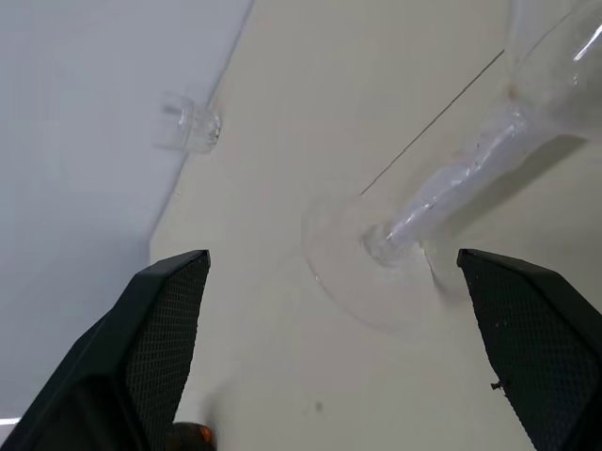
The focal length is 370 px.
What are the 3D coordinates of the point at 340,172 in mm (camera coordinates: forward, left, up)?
(271, -33, 40)

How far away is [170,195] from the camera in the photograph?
0.758 m

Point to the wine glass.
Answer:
(442, 197)

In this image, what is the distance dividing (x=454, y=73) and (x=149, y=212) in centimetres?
73.6

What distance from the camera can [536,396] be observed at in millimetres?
71

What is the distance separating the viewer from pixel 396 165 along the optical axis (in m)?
0.224

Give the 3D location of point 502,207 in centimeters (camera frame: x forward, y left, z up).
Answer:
(15.6, -8.8, 0.8)

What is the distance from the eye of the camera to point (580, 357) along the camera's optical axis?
0.198ft

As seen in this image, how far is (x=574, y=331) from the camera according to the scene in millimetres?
62

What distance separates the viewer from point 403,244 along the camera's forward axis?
0.678 feet

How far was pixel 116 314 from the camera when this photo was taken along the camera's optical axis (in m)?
0.064

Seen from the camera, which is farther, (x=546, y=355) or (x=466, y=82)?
(x=466, y=82)

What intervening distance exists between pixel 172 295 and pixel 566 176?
14.6 cm

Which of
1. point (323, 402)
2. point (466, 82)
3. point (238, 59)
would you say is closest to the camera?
point (466, 82)

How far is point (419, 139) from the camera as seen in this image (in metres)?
0.212

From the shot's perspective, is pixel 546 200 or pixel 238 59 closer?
pixel 546 200

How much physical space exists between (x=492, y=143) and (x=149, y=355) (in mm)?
146

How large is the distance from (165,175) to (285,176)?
1.511 ft
